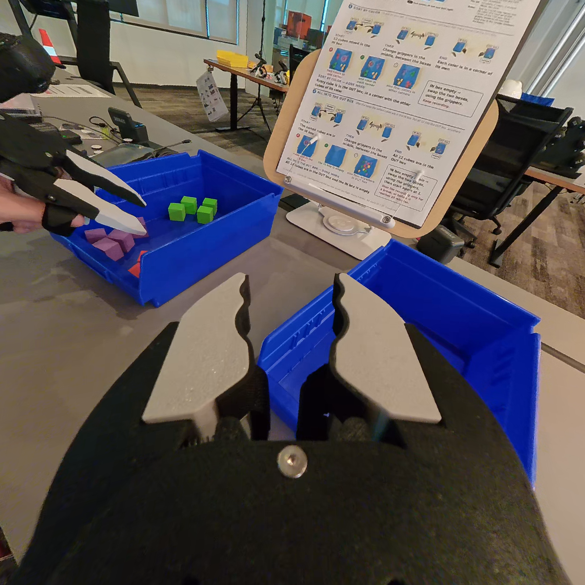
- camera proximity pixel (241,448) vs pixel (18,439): Pixel (241,448)
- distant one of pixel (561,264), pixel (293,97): Pixel (561,264)
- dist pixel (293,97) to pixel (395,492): 56.4cm
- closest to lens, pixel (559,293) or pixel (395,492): Pixel (395,492)
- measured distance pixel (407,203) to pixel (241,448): 44.8cm
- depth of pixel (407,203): 40.8cm
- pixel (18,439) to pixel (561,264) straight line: 347.9cm
